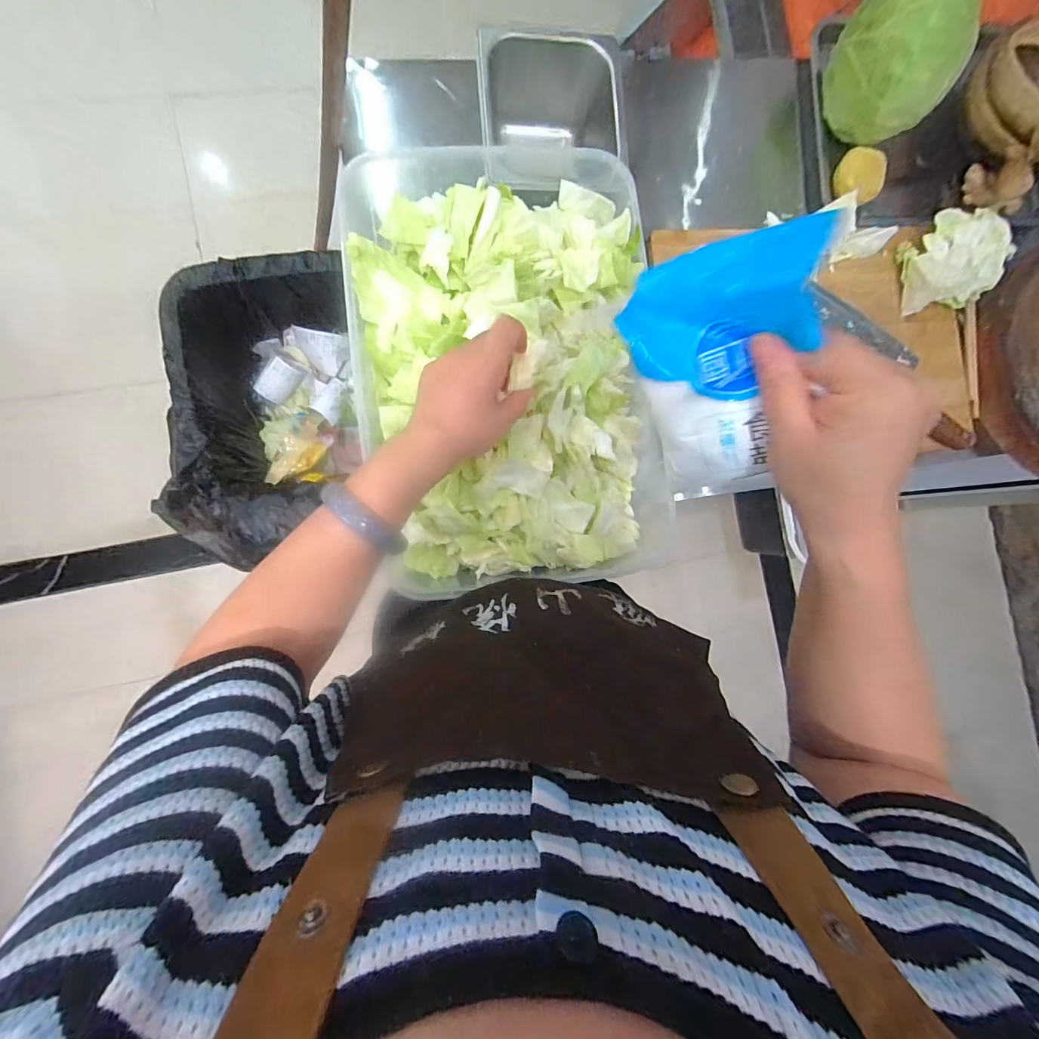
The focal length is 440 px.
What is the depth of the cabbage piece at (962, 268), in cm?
60.2
